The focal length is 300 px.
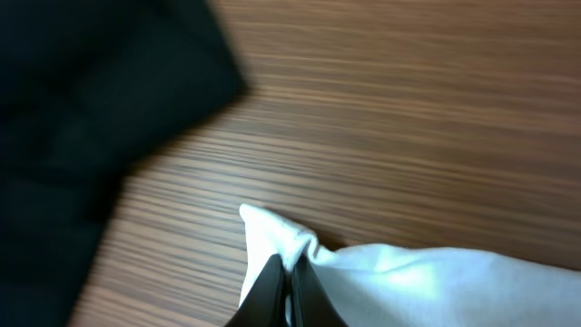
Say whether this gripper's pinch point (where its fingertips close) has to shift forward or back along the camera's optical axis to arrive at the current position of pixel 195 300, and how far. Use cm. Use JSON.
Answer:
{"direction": "forward", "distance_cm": 1.8}

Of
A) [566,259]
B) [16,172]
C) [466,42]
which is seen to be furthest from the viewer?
[16,172]

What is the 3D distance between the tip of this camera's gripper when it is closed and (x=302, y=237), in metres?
0.013

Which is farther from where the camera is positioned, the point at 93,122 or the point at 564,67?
the point at 93,122

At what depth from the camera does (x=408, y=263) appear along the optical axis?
0.098 meters

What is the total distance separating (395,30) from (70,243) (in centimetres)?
16.7

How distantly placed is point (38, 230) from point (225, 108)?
100mm

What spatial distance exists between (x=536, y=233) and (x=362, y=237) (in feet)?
0.182

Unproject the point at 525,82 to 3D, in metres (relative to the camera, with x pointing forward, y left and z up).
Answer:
(0.107, -0.086, 0.030)

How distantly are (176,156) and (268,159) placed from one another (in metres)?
0.043

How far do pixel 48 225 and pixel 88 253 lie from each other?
2.4 centimetres

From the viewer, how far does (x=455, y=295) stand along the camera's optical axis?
93mm

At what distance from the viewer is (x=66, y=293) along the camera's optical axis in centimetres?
12.4

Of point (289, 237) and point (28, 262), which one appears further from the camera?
point (28, 262)

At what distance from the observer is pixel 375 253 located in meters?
0.101

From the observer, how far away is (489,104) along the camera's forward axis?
10.8cm

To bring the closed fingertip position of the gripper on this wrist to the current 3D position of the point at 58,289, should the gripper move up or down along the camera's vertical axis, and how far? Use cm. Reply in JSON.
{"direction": "down", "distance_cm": 1.9}

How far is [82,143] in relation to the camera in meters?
0.135

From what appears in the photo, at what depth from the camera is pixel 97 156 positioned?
0.133 m

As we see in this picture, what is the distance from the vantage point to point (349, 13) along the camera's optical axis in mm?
130

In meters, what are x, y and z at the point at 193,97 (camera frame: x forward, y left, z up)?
(0.131, 0.043, 0.030)

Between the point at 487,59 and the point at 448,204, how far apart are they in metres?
0.059

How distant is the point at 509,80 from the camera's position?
0.355 feet

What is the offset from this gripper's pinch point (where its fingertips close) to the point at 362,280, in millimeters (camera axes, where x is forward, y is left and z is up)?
(5, -25, -6)

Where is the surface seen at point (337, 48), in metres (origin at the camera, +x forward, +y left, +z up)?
(0.127, -0.020, 0.050)

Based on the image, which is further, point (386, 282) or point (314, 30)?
point (314, 30)

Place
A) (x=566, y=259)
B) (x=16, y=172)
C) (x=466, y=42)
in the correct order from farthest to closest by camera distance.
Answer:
(x=16, y=172) > (x=466, y=42) > (x=566, y=259)
